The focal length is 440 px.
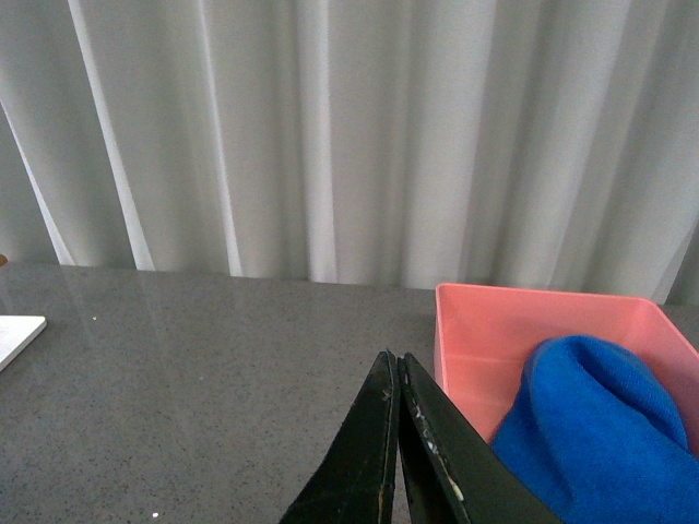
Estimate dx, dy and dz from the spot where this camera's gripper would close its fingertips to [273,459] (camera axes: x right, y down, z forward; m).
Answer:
(-0.082, 0.164, 0.320)

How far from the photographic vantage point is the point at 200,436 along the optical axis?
444 mm

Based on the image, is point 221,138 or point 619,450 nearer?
point 619,450

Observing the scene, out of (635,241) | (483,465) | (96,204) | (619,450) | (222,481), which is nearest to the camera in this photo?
(483,465)

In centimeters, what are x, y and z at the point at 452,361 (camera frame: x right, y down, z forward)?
(12.8, 11.7, 54.0)

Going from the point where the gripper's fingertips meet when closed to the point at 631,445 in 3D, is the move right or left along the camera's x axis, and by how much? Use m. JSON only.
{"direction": "right", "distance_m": 0.213}

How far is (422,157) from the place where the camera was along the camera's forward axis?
602 mm

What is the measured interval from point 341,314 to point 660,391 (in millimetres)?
386

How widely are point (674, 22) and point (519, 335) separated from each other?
0.406 meters

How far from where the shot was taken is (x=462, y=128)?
562 mm

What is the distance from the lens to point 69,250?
0.737m

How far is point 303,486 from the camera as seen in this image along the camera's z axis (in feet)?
1.296

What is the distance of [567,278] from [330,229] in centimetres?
37.7

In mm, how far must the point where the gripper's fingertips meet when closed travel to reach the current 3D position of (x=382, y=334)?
497

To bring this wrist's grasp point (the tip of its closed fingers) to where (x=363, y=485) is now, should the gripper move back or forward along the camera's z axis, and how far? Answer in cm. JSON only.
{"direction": "back", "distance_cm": 3.8}

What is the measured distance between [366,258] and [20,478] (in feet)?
1.617

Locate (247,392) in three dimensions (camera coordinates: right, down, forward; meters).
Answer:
(-0.117, 0.143, 0.497)

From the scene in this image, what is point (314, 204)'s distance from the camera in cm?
64.8

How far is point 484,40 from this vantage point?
0.502m

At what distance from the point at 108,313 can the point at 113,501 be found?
0.319 meters

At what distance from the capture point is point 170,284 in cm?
70.4

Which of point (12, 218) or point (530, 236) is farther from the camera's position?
point (12, 218)

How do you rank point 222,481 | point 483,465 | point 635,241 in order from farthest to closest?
point 635,241
point 222,481
point 483,465

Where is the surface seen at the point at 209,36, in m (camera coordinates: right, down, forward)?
(-0.175, -0.287, 0.536)

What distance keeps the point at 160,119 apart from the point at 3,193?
31.7 centimetres

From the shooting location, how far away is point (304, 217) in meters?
0.686

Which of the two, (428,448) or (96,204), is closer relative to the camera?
(428,448)
